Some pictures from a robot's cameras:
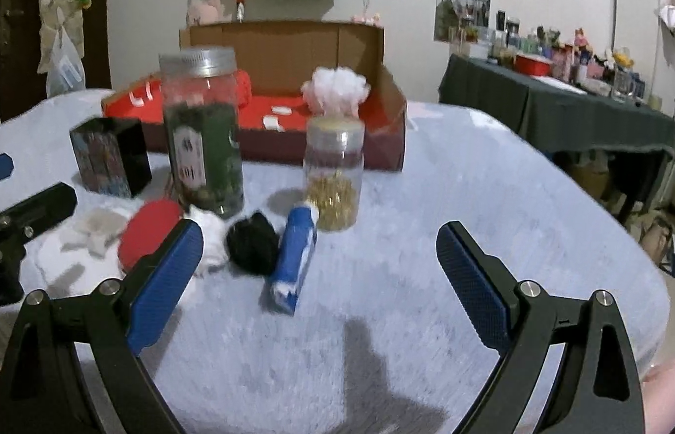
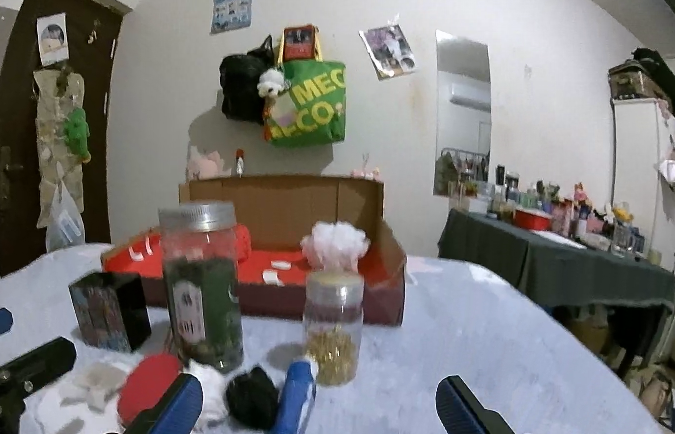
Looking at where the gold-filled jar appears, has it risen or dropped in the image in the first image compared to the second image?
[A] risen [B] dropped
A

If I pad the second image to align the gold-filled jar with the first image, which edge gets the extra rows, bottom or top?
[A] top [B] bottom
B

